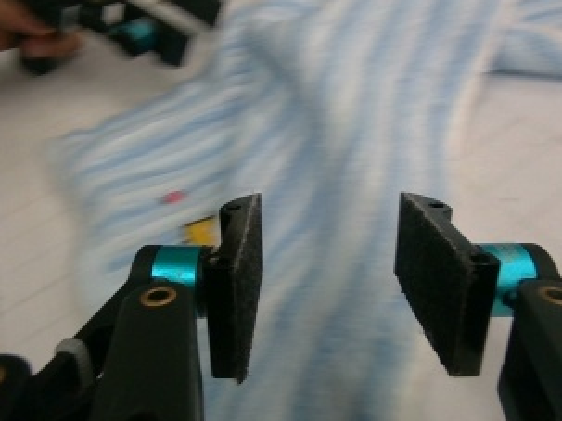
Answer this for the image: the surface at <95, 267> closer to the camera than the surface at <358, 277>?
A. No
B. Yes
A
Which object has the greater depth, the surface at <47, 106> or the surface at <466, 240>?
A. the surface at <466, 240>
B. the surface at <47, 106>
B
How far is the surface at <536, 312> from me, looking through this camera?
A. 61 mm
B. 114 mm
A
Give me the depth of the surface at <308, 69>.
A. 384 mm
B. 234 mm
B
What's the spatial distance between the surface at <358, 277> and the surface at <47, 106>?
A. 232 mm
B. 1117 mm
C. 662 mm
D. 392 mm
A
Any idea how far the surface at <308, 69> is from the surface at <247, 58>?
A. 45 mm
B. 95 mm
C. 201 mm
A
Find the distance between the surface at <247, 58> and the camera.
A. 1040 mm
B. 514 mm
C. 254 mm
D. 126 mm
C
